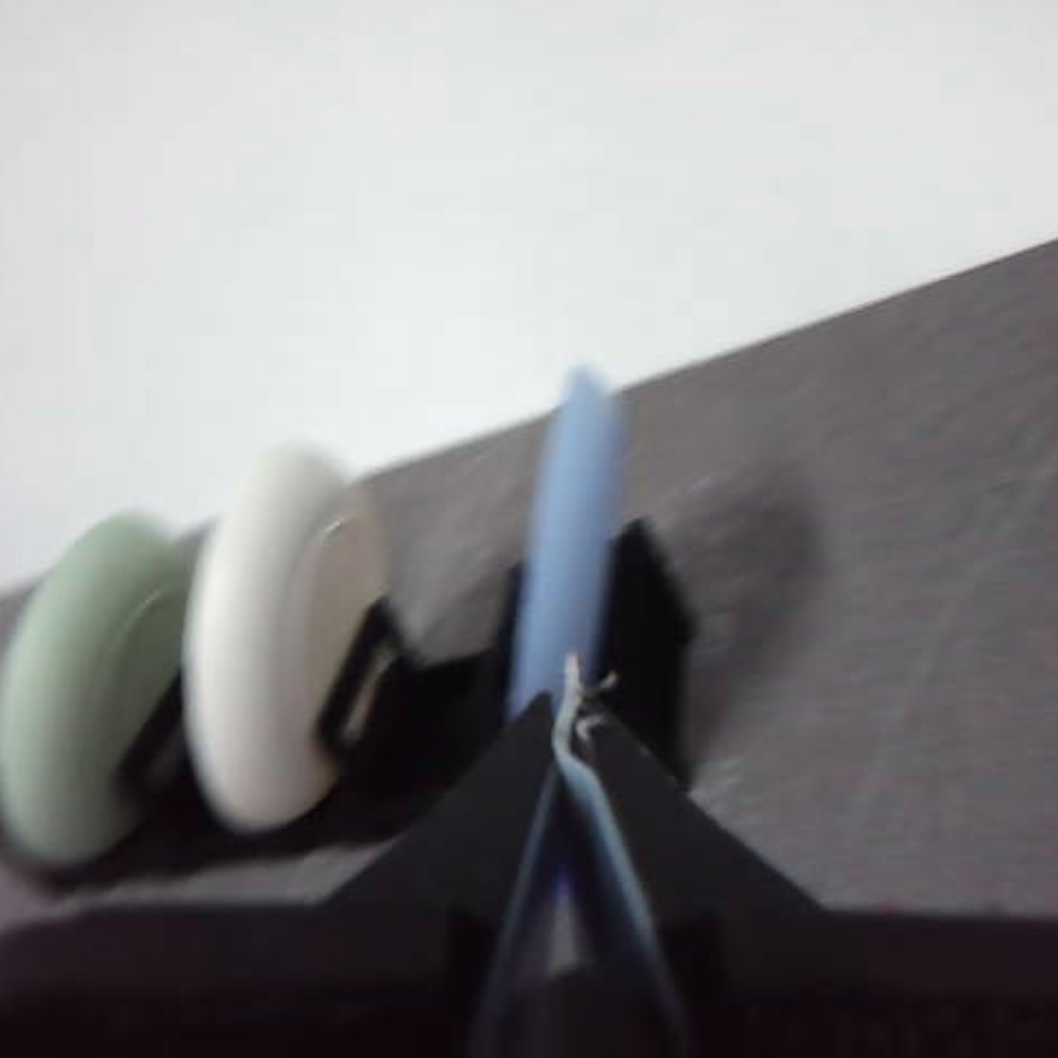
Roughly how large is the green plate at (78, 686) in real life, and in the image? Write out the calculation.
Actual size ≈ 18.4 cm
Edges: (36, 861), (133, 513)
Apparent size = √((133 - 36)² + (861 - 513)²) = 361 px
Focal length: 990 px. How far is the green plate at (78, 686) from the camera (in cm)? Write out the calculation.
Depth = focal length · actual size / apparent size = 990 · 18.4 / 361 = 50.5 cm
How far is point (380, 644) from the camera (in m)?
0.558
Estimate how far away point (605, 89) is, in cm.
71.1
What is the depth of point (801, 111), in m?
0.700
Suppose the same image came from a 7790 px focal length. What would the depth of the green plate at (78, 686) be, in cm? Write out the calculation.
Depth = focal length · actual size / apparent size = 7790 · 18.4 / 361 = 397.1 cm
